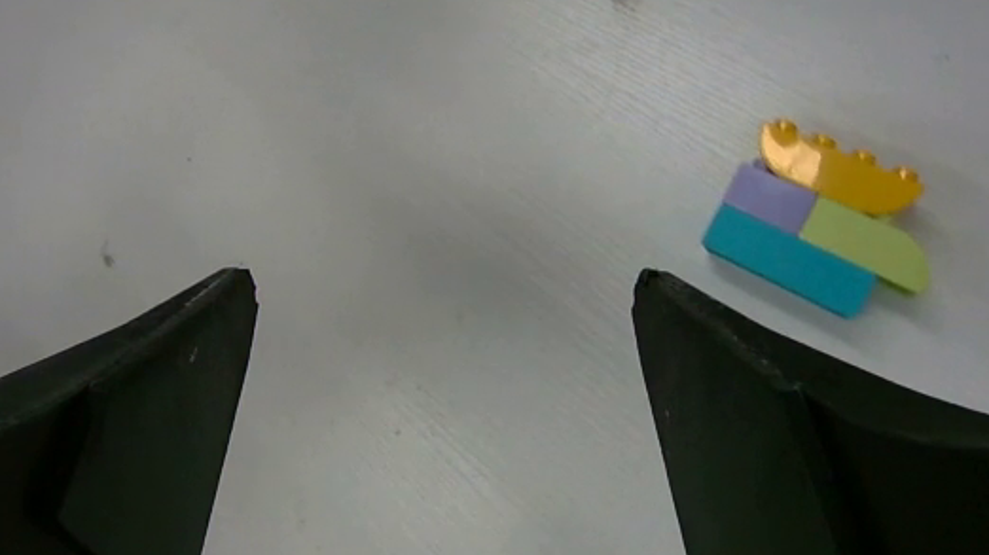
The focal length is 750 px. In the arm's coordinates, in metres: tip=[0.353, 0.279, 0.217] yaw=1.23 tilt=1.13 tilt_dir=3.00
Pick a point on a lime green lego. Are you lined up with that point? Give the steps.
Lime green lego: at (861, 239)
Spot straight below the gripper: (630, 325)
Error right in the picture ~ 0.095 m
Error up in the picture ~ 0.028 m
Picture right, in the arm's axes = (cos(yaw), sin(yaw)) = (cos(1.23), sin(1.23)) = (0.334, 0.942)
Picture up, in the arm's axes = (-sin(yaw), cos(yaw)) = (-0.942, 0.334)
Move = error right * picture right + error up * picture up = 0.095 * (0.334, 0.942) + 0.028 * (-0.942, 0.334) = (0.005, 0.099) m
Goal = tip + move = (0.353, 0.279) + (0.005, 0.099) = (0.358, 0.378) m
Length of the move = sqrt(0.005**2 + 0.099**2) = 0.099 m
Lined up (within 0.02 m)? 0.099 >= 0.02, so no
